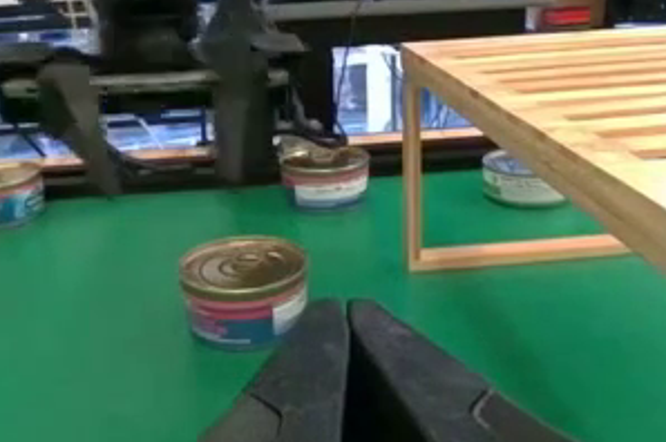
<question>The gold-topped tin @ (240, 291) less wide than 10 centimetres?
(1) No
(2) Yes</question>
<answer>2</answer>
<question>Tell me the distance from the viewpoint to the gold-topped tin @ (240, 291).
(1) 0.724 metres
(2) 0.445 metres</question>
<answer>2</answer>
